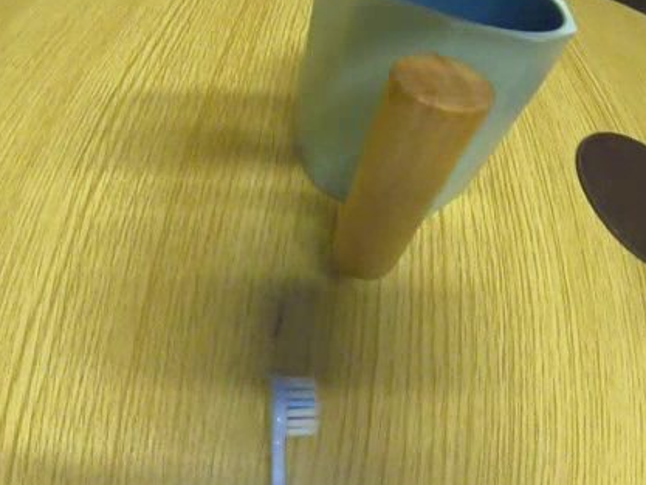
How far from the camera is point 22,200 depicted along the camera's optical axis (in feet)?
0.582

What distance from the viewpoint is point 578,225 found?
0.209 meters

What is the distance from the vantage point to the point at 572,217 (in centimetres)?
21.0

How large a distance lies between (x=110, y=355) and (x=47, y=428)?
0.036 meters

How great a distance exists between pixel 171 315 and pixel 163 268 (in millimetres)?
20

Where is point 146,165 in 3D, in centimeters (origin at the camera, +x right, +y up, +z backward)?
(-7.1, 3.8, -19.3)

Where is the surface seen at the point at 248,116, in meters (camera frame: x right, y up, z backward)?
(-0.032, 0.064, -0.214)

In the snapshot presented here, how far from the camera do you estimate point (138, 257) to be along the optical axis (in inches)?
6.72

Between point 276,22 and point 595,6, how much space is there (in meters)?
0.319

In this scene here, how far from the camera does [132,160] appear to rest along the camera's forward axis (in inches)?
7.63

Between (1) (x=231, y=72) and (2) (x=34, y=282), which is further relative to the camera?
(1) (x=231, y=72)

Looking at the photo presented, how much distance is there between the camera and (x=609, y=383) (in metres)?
0.169

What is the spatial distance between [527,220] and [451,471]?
4.82 inches

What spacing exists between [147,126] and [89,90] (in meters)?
0.047

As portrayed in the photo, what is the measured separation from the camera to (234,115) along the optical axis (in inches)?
8.41

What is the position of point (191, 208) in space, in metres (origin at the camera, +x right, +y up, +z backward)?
(-0.050, 0.016, -0.185)

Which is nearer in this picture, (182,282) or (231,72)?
(182,282)

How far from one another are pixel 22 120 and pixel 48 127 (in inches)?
0.75

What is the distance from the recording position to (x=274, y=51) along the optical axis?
0.243 m

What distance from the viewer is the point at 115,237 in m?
0.174
